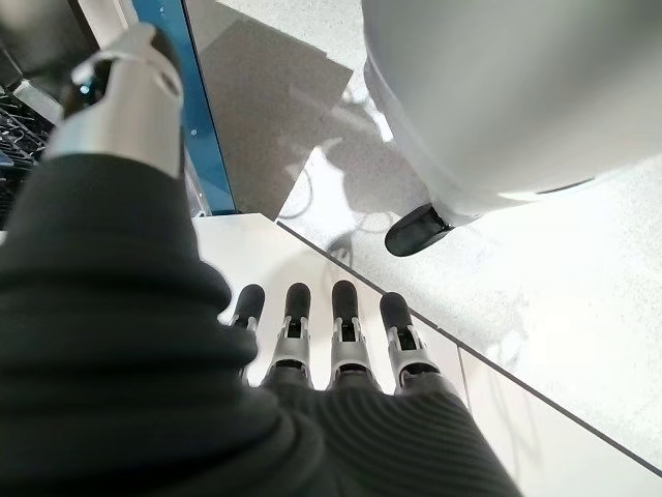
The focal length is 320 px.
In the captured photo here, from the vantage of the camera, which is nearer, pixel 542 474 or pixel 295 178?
pixel 542 474

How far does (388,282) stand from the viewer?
589 mm

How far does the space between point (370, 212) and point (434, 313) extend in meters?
0.209

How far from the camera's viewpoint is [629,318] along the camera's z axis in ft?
1.640

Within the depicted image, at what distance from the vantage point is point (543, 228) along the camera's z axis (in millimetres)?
523

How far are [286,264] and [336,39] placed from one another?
0.466 meters

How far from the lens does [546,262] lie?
52.6cm

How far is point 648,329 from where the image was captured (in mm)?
494

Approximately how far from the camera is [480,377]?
0.425 meters

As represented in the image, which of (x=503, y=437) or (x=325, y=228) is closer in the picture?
(x=503, y=437)

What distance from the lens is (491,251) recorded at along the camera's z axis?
54.8 cm

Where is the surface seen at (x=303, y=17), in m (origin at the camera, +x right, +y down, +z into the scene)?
(-0.011, -0.424, 0.657)

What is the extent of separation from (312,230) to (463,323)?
30.8 centimetres

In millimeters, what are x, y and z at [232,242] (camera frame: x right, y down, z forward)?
(-98, 17, 413)

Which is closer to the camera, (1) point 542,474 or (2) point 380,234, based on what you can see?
(1) point 542,474

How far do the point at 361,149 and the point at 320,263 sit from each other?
0.780 feet

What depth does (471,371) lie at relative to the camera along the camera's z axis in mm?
427

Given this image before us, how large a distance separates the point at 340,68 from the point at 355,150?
163mm

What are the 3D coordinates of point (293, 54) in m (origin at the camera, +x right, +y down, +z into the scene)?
(-0.032, -0.350, 0.653)

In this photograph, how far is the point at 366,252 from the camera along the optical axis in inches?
23.38

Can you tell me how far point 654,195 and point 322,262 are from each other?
1.616 ft
